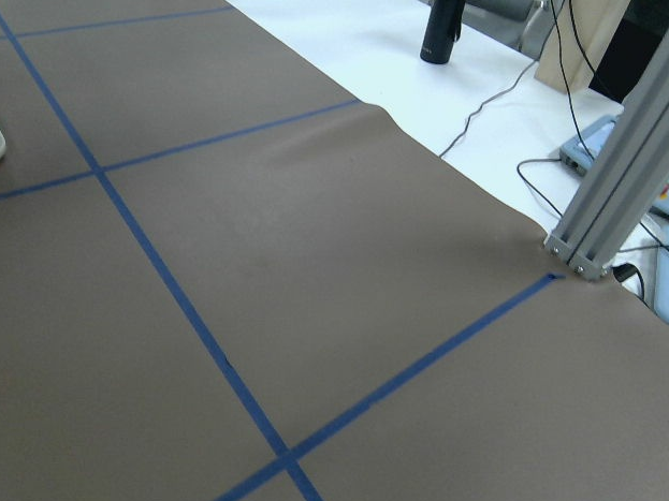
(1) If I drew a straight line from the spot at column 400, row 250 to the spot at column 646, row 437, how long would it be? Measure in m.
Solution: They're about 0.278 m apart.
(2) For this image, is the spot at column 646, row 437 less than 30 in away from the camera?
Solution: Yes
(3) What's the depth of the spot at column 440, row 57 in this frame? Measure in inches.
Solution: 45.2 in or so.
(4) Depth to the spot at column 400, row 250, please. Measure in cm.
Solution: About 54.2 cm from the camera.
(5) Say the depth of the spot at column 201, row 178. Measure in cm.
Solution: 58.8 cm or so.
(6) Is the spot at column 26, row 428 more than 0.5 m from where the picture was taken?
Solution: No
